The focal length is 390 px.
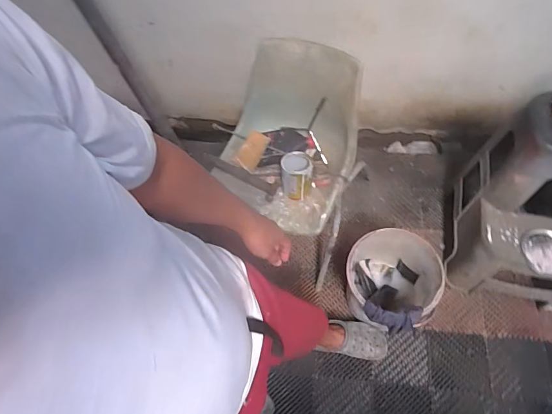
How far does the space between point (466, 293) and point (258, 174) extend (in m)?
0.90

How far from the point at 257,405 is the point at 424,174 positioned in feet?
4.32

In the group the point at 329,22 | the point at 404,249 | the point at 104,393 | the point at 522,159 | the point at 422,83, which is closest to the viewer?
the point at 104,393

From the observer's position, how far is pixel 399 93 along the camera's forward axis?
1742 millimetres

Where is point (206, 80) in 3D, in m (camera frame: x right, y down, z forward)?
(-0.310, -0.566, 1.736)

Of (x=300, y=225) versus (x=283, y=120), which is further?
(x=283, y=120)

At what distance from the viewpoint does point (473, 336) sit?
1386 mm

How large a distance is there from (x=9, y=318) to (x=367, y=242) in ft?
3.95

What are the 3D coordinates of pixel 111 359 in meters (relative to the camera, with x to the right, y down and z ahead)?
(-0.110, 0.103, 0.264)

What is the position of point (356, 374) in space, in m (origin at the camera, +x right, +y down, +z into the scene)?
(0.288, 0.593, 1.362)

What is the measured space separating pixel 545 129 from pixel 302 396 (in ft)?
3.77

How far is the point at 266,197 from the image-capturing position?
133.1 cm

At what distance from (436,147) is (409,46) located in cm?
61.4

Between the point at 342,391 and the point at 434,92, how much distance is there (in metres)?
1.30

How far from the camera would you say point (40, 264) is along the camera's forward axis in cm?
21.9

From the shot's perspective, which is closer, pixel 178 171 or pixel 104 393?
pixel 104 393

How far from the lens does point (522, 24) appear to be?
138.6 centimetres

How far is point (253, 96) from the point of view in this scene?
1.38m

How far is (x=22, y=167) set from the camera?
0.22 metres

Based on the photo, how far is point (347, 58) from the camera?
119.6 cm

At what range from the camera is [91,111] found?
0.971 feet

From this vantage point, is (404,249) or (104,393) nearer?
(104,393)

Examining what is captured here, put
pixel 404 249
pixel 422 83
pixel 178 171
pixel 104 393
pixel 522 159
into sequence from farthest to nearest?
pixel 422 83 > pixel 404 249 > pixel 522 159 > pixel 178 171 > pixel 104 393
